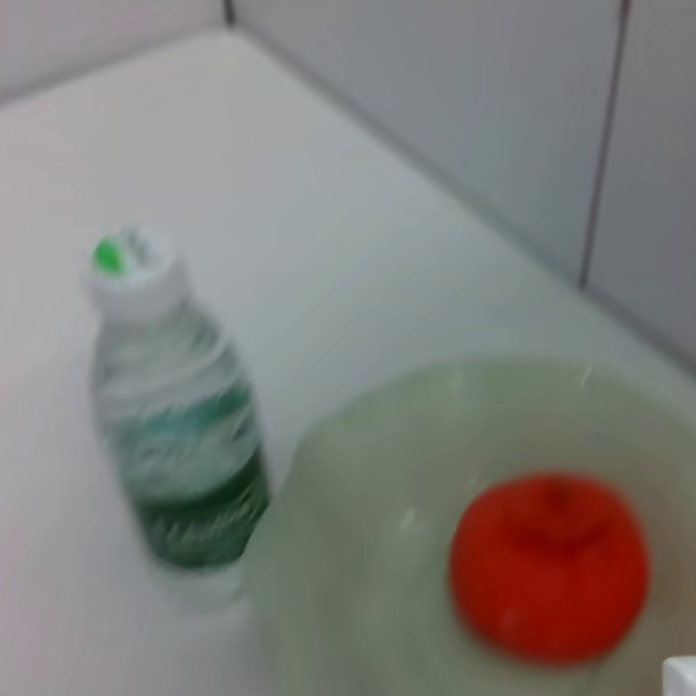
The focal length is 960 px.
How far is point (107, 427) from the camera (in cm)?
36.9
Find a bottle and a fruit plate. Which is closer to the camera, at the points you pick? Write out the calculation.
Bottle: pixel (171, 387), depth ≈ 35.4 cm
Fruit plate: pixel (383, 677), depth ≈ 41.6 cm
Comparison: 35.4 < 41.6
Closer: bottle
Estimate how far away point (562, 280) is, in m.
0.59
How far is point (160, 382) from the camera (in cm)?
35.1
